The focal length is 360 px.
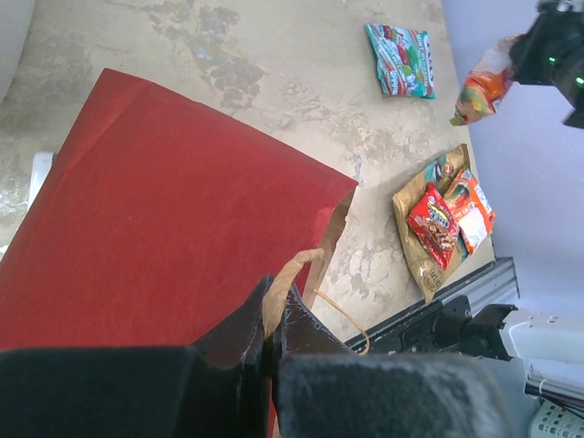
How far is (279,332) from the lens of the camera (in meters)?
0.086

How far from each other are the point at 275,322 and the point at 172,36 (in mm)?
477

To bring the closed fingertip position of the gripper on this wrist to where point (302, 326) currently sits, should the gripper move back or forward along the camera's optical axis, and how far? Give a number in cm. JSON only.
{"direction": "back", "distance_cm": 5.9}

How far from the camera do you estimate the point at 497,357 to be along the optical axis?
21.98 inches

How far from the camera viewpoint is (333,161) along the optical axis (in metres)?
0.581

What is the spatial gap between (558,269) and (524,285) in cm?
8.8

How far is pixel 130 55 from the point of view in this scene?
0.429 metres

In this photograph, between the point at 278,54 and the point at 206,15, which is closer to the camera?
the point at 206,15

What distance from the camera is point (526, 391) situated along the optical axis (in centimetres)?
81.1

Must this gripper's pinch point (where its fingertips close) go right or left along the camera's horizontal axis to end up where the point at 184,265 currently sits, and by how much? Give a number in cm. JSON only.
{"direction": "left", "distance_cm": 6.4}

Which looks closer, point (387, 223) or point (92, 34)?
point (92, 34)

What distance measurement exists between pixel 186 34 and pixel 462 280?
677 mm

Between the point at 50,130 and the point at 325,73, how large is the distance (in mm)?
401

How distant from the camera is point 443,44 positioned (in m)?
0.756

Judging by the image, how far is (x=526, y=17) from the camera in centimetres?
68.4

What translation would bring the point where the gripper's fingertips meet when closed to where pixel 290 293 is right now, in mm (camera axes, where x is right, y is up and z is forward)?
(6, 1, -29)

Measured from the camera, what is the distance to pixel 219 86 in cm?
48.6

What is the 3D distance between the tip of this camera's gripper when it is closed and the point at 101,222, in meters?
0.174

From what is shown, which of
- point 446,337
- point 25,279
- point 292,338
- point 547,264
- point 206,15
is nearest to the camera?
point 292,338

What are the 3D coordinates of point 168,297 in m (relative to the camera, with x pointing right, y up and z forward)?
(-0.080, -0.046, 0.219)

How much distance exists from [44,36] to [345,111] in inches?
16.50

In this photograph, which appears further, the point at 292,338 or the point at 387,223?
the point at 387,223

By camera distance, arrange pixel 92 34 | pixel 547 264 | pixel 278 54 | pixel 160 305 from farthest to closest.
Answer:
1. pixel 547 264
2. pixel 278 54
3. pixel 92 34
4. pixel 160 305

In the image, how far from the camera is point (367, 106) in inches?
24.72

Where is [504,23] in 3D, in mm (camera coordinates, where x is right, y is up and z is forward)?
(425, 407, 718)

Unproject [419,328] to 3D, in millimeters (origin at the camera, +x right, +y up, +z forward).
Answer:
(225, -196, 648)

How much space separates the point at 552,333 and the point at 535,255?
1.133 ft
